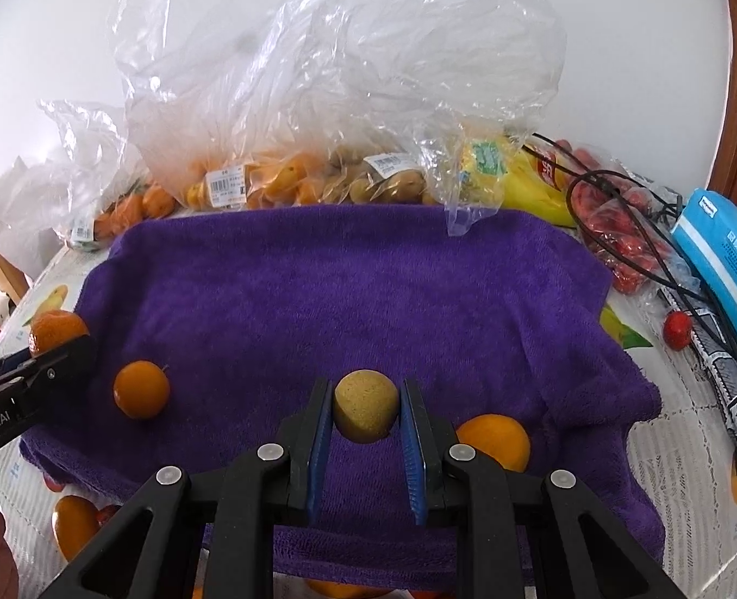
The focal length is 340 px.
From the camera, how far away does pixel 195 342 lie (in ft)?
0.63

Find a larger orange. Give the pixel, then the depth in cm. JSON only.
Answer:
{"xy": [495, 441], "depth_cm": 11.2}

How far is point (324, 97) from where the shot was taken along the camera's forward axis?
0.697 feet

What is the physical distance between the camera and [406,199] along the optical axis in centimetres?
26.1

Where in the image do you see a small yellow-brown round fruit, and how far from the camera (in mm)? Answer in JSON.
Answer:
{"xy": [365, 404], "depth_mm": 105}

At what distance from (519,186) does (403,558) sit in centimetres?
26.2

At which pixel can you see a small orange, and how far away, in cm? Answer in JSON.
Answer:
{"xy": [141, 388], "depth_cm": 14.4}

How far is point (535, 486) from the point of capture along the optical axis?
6.6cm

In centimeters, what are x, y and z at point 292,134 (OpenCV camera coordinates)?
(-6.3, -13.9, 25.2)

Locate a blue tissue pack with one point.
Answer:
[734, 270]

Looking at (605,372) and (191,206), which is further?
(191,206)

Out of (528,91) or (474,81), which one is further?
(474,81)

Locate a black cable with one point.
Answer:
(647, 238)

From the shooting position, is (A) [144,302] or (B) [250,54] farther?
(A) [144,302]

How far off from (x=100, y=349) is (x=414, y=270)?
0.23 m

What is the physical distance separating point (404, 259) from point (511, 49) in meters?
0.15

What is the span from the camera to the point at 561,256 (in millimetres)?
183

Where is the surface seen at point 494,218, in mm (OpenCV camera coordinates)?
(86, -55, 212)

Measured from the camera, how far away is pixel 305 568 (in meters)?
0.08

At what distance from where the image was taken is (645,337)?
16.8 centimetres

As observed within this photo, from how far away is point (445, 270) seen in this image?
22.0 centimetres

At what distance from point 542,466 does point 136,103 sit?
0.912 feet
